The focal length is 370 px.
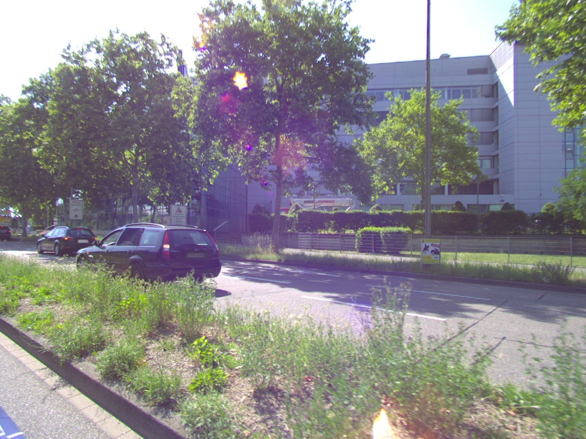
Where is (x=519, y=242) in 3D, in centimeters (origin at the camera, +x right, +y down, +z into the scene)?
(1649, 159, 2770)

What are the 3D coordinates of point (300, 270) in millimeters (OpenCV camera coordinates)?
(304, 1948, 14566)

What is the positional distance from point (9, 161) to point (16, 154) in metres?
0.94

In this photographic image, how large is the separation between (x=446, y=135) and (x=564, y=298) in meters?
26.8

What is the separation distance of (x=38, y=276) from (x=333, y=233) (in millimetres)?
24433

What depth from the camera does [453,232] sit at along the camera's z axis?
29.3 meters

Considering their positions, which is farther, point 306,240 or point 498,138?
point 498,138

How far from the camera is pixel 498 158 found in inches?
2271

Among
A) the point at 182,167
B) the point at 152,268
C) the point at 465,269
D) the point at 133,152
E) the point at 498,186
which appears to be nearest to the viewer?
the point at 152,268

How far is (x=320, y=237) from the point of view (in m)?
29.1

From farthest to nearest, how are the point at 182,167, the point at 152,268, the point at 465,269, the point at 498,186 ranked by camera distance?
the point at 498,186 → the point at 182,167 → the point at 465,269 → the point at 152,268

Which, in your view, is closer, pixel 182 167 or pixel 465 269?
pixel 465 269

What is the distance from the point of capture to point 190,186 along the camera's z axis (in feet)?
91.4

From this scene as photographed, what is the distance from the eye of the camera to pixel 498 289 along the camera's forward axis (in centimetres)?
1021

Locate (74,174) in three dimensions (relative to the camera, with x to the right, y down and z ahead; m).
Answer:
(-17.01, -3.43, 28.32)

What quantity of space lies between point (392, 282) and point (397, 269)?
7.40ft

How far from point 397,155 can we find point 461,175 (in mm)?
6628

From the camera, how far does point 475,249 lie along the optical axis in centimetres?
2795

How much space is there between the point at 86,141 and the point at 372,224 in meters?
22.2

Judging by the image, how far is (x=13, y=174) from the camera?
35.9 metres

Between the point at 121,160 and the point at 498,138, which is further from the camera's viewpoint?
the point at 498,138

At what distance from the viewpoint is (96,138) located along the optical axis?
25284 mm

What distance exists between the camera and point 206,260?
7.38 m
